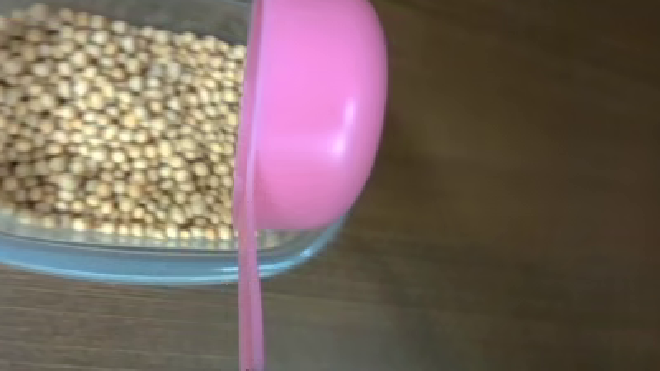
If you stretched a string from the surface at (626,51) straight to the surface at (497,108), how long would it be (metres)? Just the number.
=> 0.120
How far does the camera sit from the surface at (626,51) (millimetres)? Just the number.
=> 396
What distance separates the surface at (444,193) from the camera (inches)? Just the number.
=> 12.9
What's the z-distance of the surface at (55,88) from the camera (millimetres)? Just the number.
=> 209
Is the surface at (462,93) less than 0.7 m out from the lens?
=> Yes.
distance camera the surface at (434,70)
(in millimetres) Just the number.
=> 329
